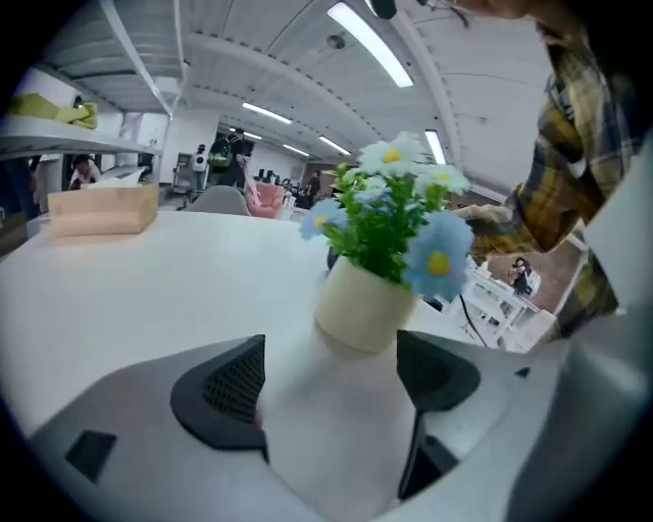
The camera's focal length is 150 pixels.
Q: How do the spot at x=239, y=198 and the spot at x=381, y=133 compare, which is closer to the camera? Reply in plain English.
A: Looks like the spot at x=239, y=198.
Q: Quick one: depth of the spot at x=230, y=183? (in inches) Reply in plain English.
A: 57.3 in or so.
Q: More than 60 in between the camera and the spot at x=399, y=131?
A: Yes.
